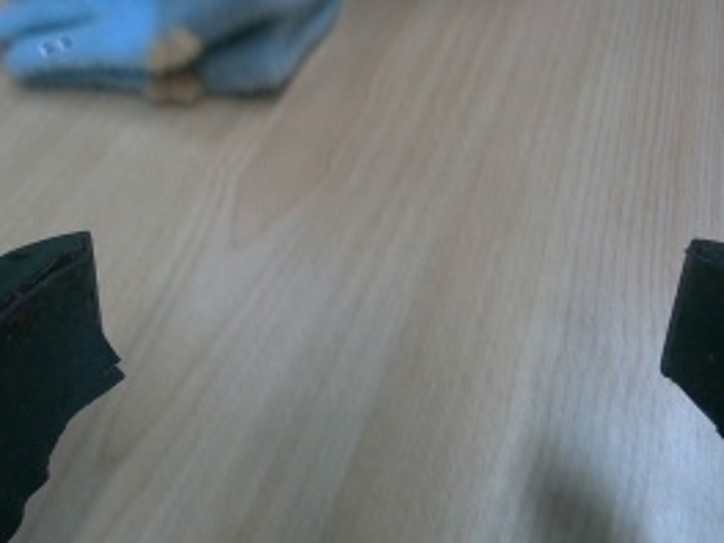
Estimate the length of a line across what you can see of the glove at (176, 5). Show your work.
True span ≈ 12.1 cm
Opposite edges: (6, 5), (339, 5)
Apparent span = 339 − 6 = 333 px
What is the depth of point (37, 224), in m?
0.167
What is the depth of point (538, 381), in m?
0.126
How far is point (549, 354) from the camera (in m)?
0.129
